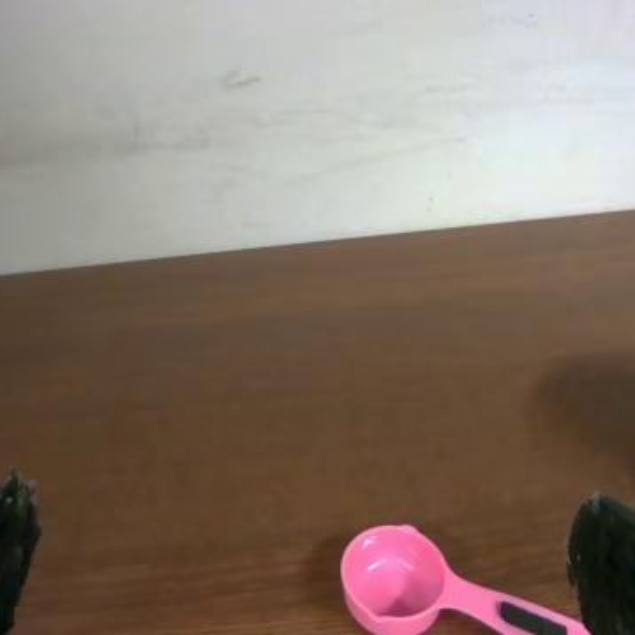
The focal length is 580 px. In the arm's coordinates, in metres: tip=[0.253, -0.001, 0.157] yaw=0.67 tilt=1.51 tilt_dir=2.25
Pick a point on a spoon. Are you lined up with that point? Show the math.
Spoon: pixel (410, 579)
Spot straight below the gripper: below the picture
Gap right in the picture ≈ 0.027 m
Gap up in the picture ≈ 0.100 m
Picture right, in the arm's axes = (cos(yaw), sin(yaw)) = (cos(0.67), sin(0.67)) = (0.784, 0.621)
Picture up, in the arm's axes = (-sin(yaw), cos(yaw)) = (-0.621, 0.784)
Move = gap right * picture right + gap up * picture up = 0.027 * (0.784, 0.621) + 0.100 * (-0.621, 0.784) = (-0.041, 0.095) m
New position = tip + move = (0.253, -0.001) + (-0.041, 0.095) = (0.212, 0.094) m
Length of the move = sqrt((-0.041)^2 + 0.095^2) = 0.103 m
Lined up (within 0.02 m)? 0.103 >= 0.02, so no
